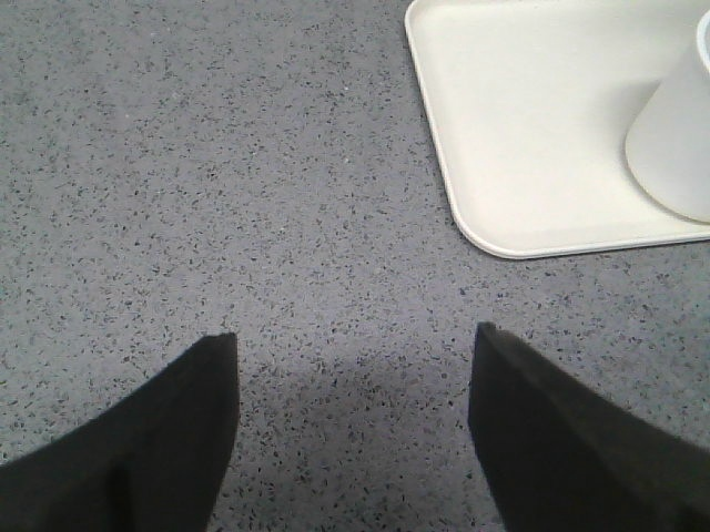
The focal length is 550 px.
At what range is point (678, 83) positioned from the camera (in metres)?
0.276

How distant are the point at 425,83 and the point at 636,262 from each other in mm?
167

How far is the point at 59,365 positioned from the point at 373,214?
0.178m

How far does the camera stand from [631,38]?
1.302ft

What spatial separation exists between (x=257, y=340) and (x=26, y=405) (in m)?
0.109

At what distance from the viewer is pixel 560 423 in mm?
76

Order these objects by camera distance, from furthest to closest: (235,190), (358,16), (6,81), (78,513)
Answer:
1. (358,16)
2. (6,81)
3. (235,190)
4. (78,513)

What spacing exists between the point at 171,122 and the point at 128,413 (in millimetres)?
291

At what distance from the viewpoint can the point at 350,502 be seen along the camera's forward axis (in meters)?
0.246

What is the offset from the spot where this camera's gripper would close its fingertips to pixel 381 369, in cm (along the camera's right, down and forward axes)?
(1.3, 3.0, 15.8)

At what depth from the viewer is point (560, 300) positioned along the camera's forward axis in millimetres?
299

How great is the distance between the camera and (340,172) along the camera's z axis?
0.330m

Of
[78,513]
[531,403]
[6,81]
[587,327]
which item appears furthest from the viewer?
[6,81]

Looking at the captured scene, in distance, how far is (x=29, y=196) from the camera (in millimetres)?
309

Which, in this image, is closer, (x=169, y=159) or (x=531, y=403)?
(x=531, y=403)

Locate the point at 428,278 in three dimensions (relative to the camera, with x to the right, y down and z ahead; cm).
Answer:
(4.0, 1.9, 30.0)

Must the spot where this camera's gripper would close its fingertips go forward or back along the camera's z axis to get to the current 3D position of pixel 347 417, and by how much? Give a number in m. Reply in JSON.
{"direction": "forward", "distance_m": 0.147}

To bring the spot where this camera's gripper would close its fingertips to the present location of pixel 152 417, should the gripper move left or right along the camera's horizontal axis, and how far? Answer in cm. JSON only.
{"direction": "left", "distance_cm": 2.8}

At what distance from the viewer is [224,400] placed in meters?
0.104

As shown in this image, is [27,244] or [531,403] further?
[27,244]

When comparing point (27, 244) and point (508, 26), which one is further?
point (508, 26)

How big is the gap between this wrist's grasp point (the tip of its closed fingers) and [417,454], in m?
0.158

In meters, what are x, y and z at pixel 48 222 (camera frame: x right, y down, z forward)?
(-0.169, -0.012, 0.302)

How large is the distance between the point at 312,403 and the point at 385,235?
0.102 m

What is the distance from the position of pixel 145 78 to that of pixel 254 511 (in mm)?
267

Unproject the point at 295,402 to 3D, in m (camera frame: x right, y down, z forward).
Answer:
(-0.029, 0.077, 0.264)

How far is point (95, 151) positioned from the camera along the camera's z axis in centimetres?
32.6
